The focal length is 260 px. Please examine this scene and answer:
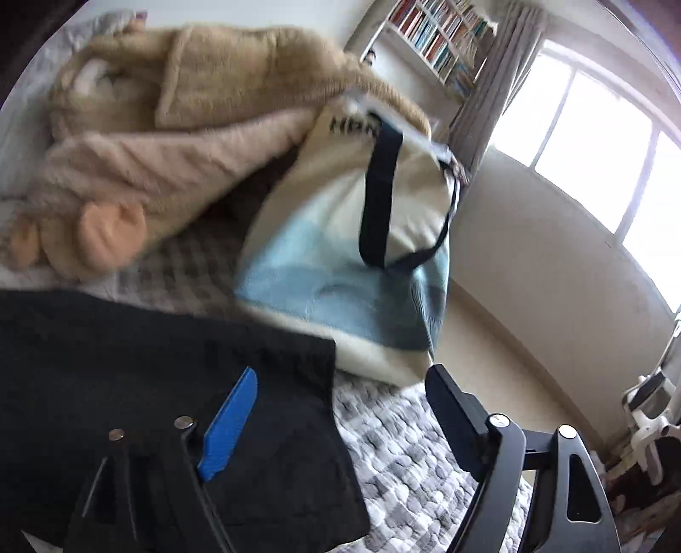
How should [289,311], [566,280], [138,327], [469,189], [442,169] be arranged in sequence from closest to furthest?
1. [138,327]
2. [289,311]
3. [442,169]
4. [566,280]
5. [469,189]

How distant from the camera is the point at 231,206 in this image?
0.42 meters

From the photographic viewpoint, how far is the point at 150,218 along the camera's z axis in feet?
0.75

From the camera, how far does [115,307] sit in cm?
16.3

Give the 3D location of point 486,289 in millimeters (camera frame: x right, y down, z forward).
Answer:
(1058, -68, 1736)

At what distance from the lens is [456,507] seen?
0.592 ft

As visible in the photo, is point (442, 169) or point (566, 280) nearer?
point (442, 169)

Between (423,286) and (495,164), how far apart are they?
1.82 meters

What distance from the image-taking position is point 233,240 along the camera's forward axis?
372mm

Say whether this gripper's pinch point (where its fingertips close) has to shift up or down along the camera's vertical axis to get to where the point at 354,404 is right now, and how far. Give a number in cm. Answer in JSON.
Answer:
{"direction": "down", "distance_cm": 6.8}

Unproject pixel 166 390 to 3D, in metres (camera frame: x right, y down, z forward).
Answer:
(-0.134, 0.070, 0.160)

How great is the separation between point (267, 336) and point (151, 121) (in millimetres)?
389

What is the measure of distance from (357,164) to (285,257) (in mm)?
148

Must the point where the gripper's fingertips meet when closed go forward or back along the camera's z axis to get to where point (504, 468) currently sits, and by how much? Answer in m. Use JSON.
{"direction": "back", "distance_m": 0.079}

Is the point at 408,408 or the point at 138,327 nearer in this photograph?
the point at 138,327

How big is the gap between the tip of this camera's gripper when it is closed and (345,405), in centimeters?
13.0

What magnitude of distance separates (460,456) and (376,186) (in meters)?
0.28

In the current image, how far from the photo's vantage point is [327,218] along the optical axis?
0.930ft

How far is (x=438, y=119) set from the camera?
1.52 meters

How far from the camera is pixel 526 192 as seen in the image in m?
1.38

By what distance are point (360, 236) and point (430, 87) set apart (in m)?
1.75

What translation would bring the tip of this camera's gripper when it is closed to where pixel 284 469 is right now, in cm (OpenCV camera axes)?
(-4.4, 9.0, 3.3)

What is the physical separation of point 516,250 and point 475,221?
0.37 metres

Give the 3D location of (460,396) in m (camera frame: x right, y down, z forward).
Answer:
(0.043, 0.036, 0.085)

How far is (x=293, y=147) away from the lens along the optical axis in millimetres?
329

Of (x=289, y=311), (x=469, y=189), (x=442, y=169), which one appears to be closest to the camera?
(x=289, y=311)

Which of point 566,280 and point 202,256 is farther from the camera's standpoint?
point 566,280
